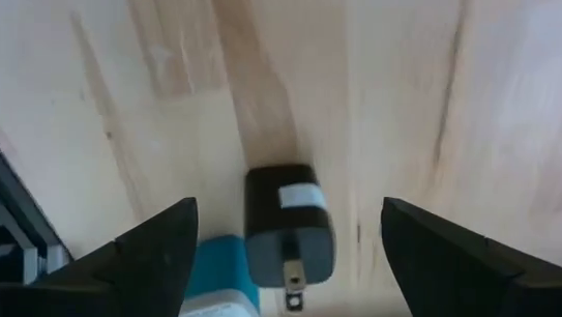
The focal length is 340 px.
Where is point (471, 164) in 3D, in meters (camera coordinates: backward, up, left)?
(-0.151, -0.002, -0.083)

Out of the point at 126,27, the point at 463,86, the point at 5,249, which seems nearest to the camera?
the point at 126,27

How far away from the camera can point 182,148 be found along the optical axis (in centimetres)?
13.5

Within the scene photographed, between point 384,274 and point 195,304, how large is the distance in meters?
0.11

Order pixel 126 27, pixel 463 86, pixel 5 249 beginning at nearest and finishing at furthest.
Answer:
pixel 126 27 < pixel 463 86 < pixel 5 249

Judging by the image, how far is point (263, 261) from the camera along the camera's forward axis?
123 mm

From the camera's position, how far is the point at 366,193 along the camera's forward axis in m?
0.16

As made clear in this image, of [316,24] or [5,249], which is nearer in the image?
[316,24]

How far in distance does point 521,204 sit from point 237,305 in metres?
0.14

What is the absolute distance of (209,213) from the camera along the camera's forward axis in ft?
0.51

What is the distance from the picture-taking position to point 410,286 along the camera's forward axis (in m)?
0.09

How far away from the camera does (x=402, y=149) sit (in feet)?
0.47

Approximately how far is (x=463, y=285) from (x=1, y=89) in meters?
0.15

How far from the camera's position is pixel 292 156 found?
5.58 inches

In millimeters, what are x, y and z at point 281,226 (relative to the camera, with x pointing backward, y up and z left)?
(-117, -23, 0)

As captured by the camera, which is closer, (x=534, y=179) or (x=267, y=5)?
(x=267, y=5)

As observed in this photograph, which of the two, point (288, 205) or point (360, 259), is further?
point (360, 259)

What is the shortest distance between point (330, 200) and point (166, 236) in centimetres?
9.3

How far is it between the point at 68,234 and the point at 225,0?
13.0 centimetres

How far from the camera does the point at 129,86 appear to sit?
119 millimetres

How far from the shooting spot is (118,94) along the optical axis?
12.1cm

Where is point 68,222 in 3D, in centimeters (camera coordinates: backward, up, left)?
(-15.1, -3.0, 9.9)

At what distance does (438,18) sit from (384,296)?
15.3cm
